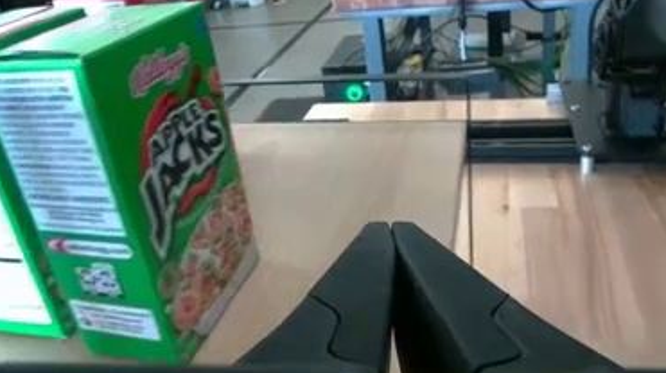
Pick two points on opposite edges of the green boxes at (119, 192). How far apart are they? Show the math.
True size ≈ 7.9 cm
Edges: (36, 227), (233, 146)
Size in pixels = √((233 - 36)² + (227 - 146)²) = 213 px
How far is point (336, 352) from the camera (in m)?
0.060
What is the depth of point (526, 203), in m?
0.558
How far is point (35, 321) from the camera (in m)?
0.232
